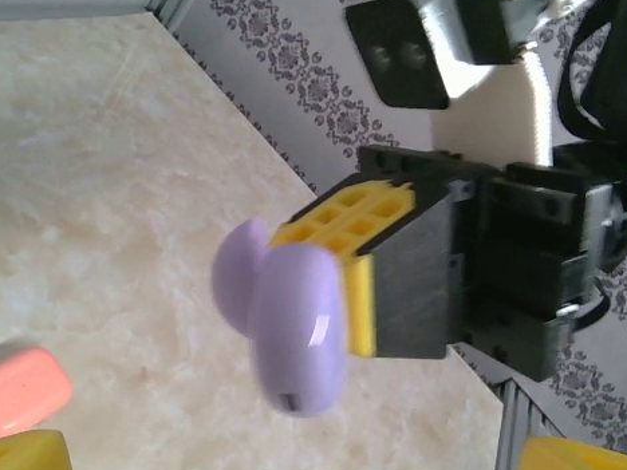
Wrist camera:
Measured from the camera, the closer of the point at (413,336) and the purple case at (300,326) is the purple case at (300,326).
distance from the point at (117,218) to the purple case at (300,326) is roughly 370 millimeters
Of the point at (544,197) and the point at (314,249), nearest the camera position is the point at (314,249).
